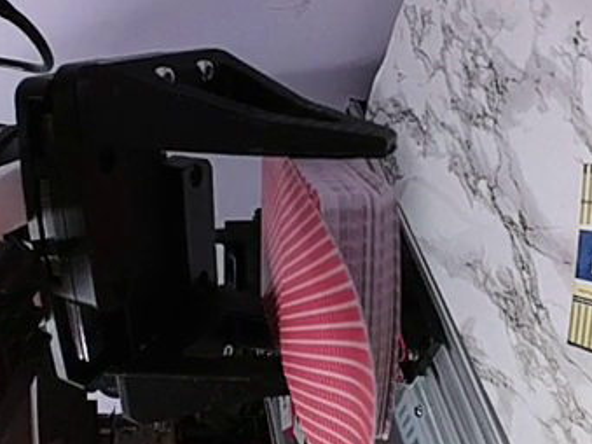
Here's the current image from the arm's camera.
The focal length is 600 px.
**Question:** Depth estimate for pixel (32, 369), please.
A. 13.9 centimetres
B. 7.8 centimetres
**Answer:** A. 13.9 centimetres

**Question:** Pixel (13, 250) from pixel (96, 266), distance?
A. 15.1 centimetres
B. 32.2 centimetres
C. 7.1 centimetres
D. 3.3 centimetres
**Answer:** D. 3.3 centimetres

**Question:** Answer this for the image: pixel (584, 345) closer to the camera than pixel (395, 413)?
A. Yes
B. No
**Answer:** A. Yes

